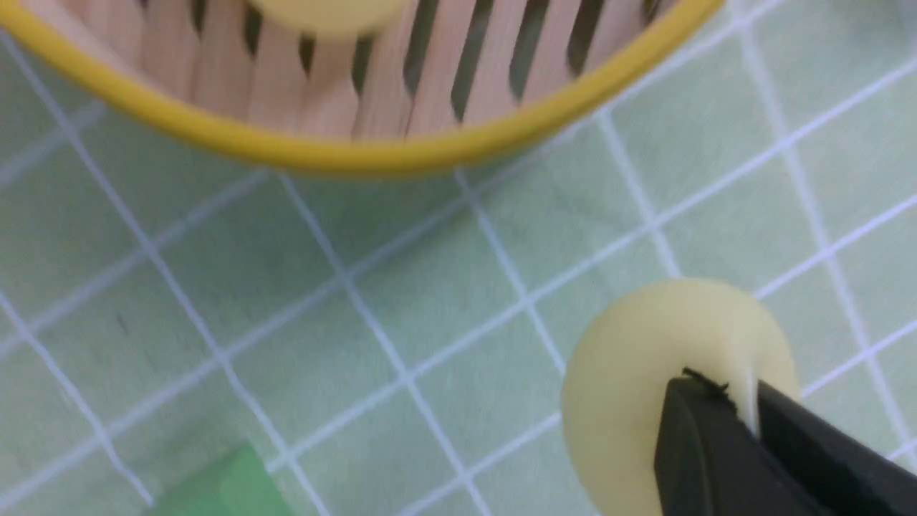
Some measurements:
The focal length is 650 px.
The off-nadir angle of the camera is 12°.
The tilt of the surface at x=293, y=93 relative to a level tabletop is 4°.
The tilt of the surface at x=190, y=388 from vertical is 90°.
